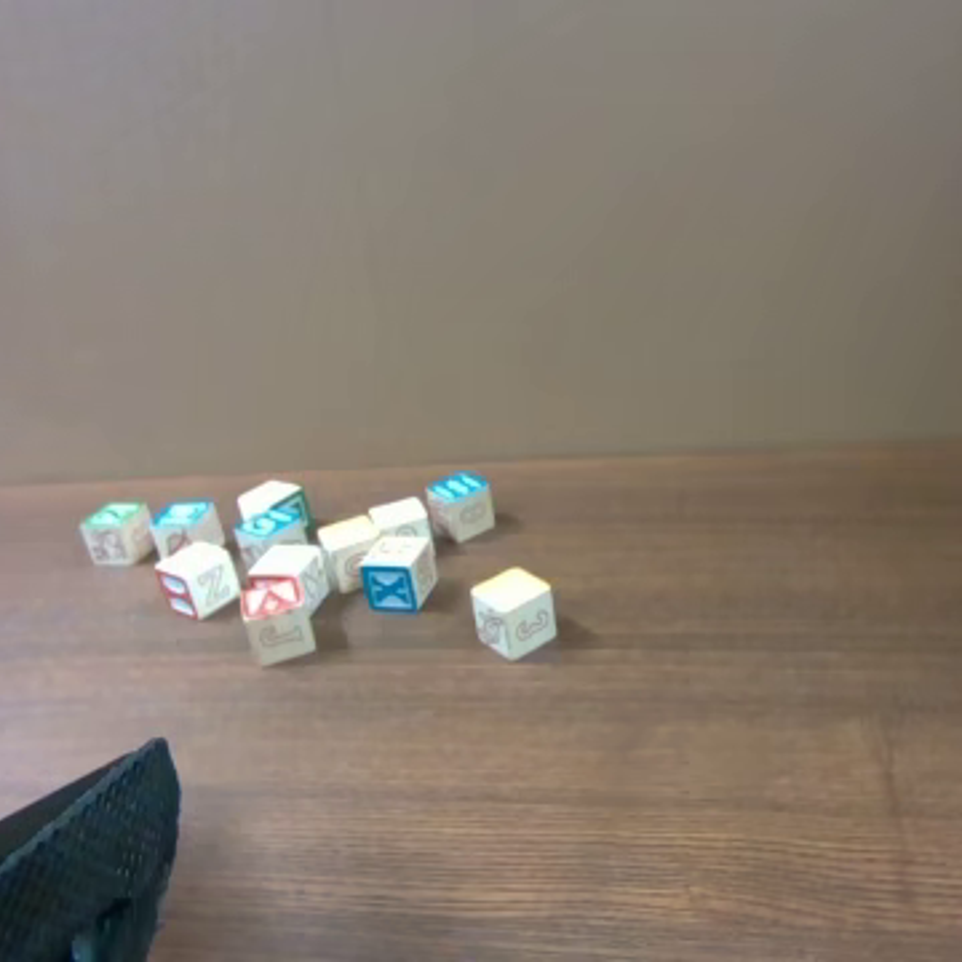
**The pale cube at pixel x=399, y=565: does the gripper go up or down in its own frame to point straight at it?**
Down

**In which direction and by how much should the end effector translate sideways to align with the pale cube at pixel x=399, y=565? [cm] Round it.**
Left 11 cm

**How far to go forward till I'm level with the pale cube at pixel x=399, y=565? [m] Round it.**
0.32 m

